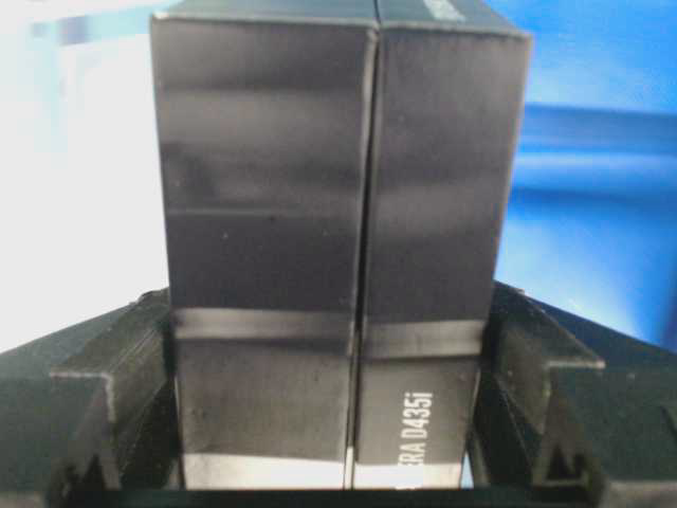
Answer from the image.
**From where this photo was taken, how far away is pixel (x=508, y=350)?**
10.8 cm.

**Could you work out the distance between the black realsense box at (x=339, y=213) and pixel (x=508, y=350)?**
3.4 cm.

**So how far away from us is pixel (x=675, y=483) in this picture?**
7.7 cm.

